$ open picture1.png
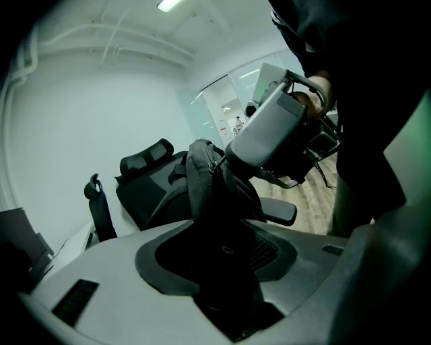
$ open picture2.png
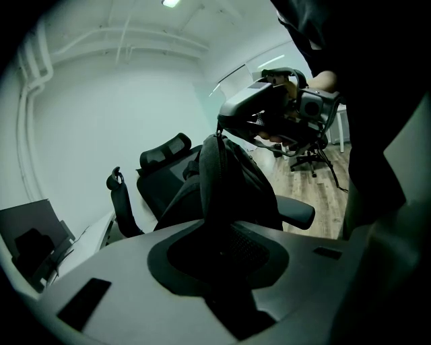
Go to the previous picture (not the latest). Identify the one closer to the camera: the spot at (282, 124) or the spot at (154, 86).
The spot at (282, 124).
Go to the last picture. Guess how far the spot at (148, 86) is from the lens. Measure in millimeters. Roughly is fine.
1410 mm.
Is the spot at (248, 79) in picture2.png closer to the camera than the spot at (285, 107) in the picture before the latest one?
No.
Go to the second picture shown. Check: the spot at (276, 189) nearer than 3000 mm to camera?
Yes.
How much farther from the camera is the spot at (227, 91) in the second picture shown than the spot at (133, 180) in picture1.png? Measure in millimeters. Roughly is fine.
2239 mm.
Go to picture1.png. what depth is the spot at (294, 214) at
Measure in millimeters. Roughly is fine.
266 mm.
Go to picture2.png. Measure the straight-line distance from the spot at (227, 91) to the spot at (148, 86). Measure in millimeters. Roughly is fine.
2330 mm.
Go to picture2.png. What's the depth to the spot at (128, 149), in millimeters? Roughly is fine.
1227 mm.
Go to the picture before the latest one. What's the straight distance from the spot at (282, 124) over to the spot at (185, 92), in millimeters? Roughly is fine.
3271 mm.
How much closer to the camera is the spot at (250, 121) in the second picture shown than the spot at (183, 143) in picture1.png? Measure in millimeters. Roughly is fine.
2075 mm.
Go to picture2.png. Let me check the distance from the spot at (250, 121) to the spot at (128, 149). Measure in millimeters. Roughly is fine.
1750 mm.
